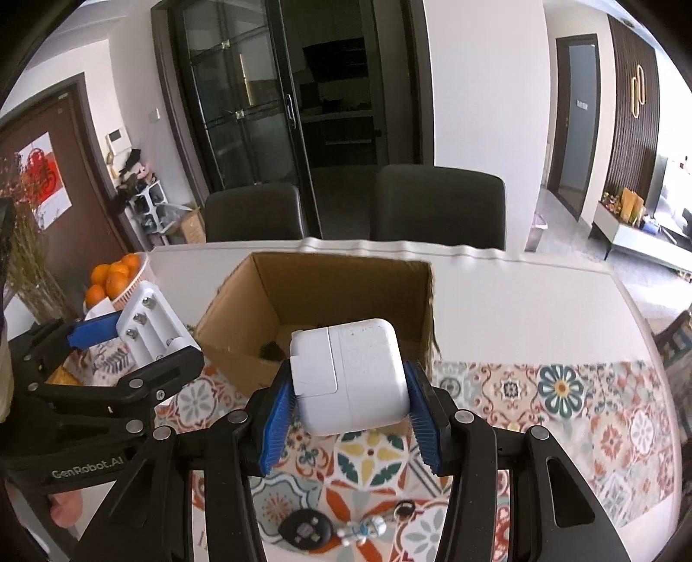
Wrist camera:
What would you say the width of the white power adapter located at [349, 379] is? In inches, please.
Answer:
About 1.6 in.
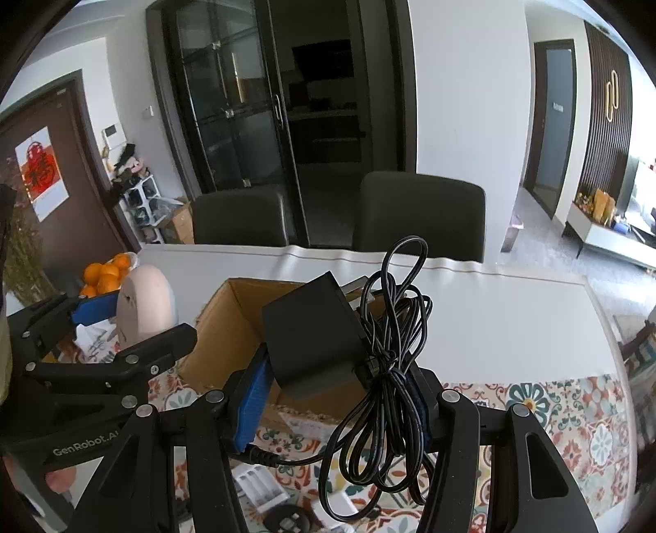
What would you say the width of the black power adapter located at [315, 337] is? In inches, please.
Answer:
About 1.6 in.
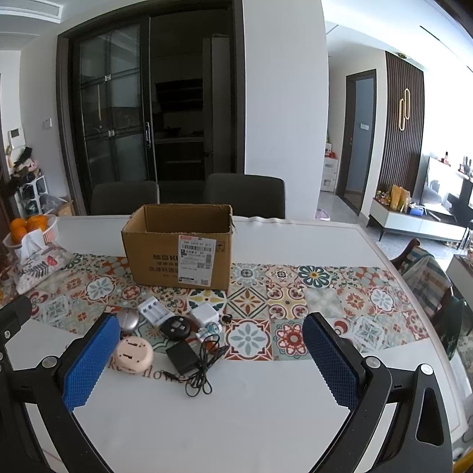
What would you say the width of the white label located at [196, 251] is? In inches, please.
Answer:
About 2.9 in.
